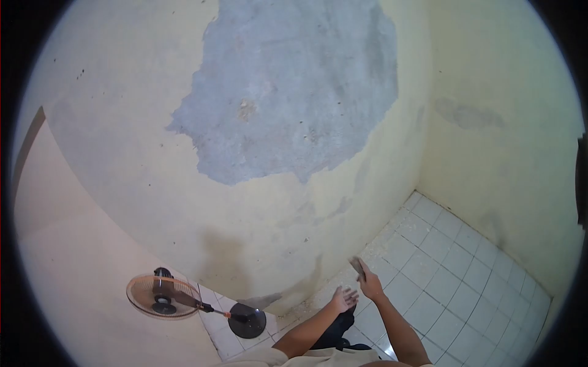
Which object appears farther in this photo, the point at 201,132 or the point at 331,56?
the point at 331,56

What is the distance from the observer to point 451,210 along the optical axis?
144.7 cm

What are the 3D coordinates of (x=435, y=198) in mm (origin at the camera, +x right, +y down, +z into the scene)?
(1427, 180, 1630)

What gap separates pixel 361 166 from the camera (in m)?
0.922

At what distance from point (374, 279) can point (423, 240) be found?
1.266 metres

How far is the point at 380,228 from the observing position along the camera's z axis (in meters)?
1.641

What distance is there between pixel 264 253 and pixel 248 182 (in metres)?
0.363

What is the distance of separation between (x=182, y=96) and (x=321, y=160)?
0.527 meters

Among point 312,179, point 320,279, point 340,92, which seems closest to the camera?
point 340,92

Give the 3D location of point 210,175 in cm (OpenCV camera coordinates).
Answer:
(-24.4, -1.7, 47.4)

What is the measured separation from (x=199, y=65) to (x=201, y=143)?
19.4 centimetres

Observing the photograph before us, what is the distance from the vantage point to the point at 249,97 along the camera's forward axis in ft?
1.451

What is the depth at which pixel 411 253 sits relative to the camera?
1.402 meters

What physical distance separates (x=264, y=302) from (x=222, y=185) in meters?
0.836

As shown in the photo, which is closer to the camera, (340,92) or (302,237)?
(340,92)

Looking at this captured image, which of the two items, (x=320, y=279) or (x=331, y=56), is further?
(x=320, y=279)

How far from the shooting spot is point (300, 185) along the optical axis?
0.705 metres

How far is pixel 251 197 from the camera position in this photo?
0.588m

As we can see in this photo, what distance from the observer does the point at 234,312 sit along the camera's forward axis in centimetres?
132.7

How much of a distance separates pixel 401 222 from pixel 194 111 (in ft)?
6.194

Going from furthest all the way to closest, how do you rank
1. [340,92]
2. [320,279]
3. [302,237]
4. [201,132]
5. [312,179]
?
[320,279] → [302,237] → [312,179] → [340,92] → [201,132]

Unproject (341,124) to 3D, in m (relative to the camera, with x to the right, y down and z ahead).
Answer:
(0.155, -0.219, 0.693)

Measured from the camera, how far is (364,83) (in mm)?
676
